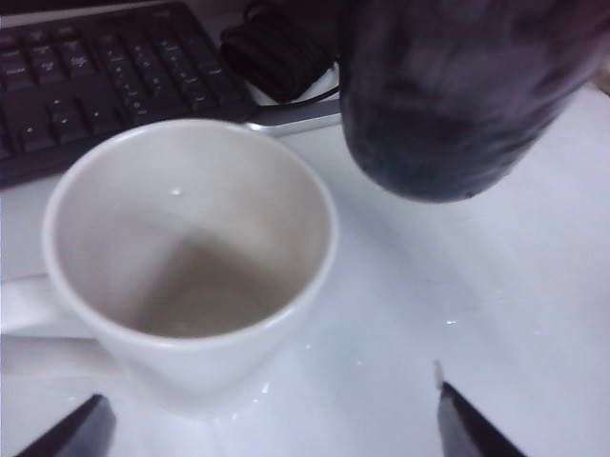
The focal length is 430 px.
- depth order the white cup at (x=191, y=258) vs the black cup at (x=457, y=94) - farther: The white cup
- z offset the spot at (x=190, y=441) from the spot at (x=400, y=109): 9 centimeters
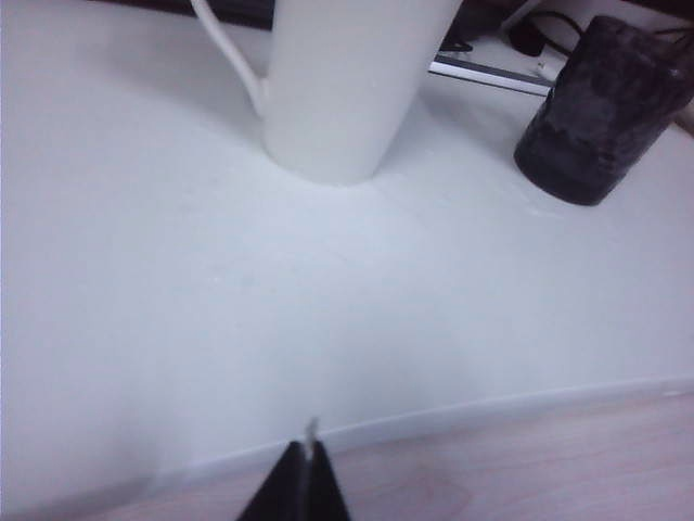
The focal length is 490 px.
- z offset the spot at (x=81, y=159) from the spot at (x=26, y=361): 7 centimeters
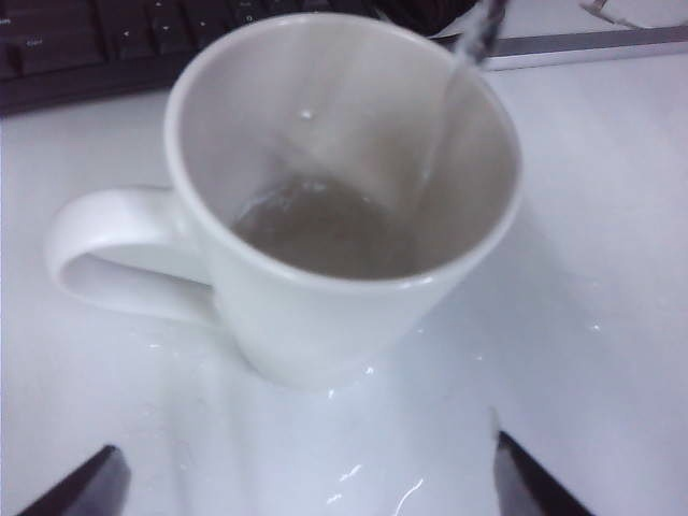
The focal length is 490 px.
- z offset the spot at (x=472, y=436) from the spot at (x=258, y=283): 11 centimeters
